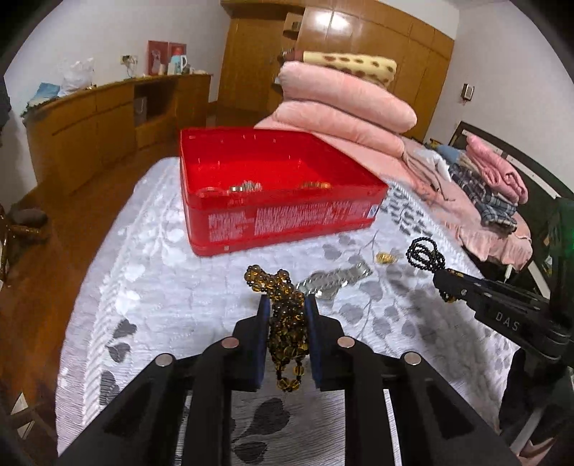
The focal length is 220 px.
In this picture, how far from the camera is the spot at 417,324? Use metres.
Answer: 0.190 m.
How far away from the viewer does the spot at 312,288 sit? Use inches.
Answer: 7.6 in.
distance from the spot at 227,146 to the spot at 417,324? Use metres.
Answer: 0.383 m.
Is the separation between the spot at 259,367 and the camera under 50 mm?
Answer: No.
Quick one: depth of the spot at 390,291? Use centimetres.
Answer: 21.8 cm.
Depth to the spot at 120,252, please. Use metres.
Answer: 0.179 m.
